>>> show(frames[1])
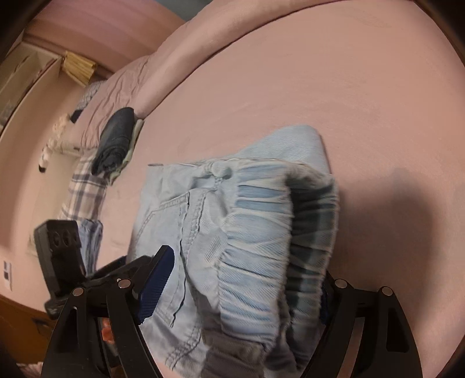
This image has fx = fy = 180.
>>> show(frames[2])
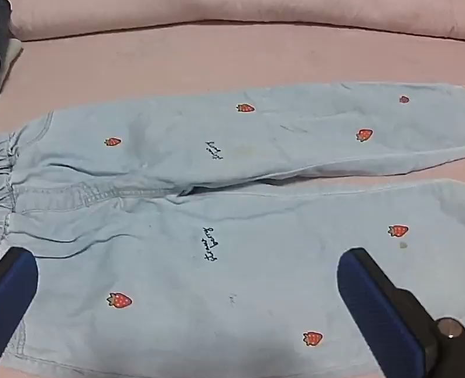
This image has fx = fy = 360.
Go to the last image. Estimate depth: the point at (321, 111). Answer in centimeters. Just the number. 44
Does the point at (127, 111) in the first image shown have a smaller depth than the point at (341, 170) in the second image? No
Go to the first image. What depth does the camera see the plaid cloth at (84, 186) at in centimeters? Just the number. 62
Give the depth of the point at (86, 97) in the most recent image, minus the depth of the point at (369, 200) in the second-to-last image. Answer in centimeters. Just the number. 37
